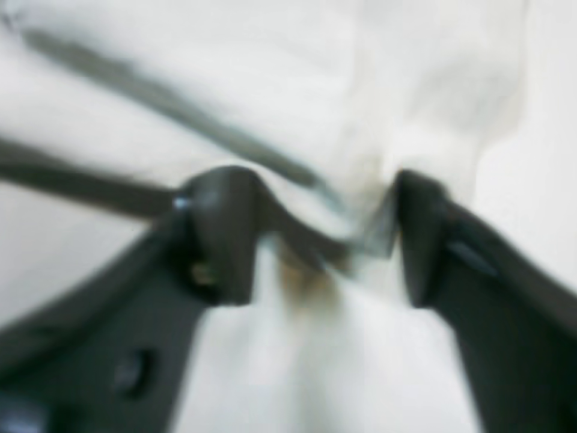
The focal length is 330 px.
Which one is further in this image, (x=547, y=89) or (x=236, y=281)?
(x=547, y=89)

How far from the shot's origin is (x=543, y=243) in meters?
0.124

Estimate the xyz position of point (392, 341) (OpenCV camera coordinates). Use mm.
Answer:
(42, 50, 128)

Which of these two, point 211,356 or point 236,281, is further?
point 211,356

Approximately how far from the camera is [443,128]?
12.9 centimetres

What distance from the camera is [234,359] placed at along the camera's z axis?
0.132 meters

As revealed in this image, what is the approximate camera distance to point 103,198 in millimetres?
127

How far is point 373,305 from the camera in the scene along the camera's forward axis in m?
0.128

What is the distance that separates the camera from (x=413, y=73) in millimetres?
131

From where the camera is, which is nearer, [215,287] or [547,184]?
[215,287]

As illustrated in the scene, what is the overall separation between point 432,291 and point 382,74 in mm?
92

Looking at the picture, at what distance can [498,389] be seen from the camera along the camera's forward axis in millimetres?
62

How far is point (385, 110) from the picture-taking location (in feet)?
0.423

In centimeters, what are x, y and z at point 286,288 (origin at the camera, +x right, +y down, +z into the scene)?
(0.0, 2.8, 12.6)

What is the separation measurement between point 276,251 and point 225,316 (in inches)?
1.39

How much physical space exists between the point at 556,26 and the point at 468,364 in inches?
5.79

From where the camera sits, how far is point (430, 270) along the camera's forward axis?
83 mm

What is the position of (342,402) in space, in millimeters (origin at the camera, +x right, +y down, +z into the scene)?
(21, 74, 128)

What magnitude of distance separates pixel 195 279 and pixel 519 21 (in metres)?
0.161

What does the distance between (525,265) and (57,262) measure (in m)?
0.157

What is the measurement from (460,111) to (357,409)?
127 mm
